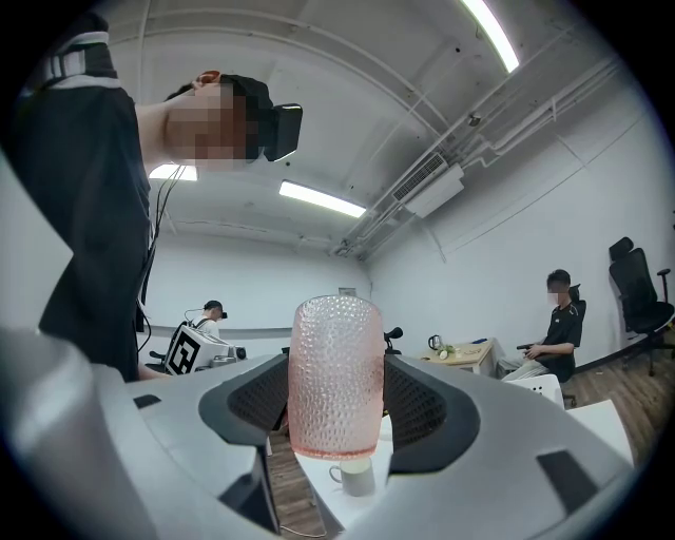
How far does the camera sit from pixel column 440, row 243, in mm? ~2380 mm
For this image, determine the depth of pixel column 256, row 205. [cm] ~235.0 cm
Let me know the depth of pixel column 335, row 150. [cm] ~182.7 cm
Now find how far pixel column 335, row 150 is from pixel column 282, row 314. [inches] ~103.4 in
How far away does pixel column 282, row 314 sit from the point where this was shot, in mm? ~2581 mm
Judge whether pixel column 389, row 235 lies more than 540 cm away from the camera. nope
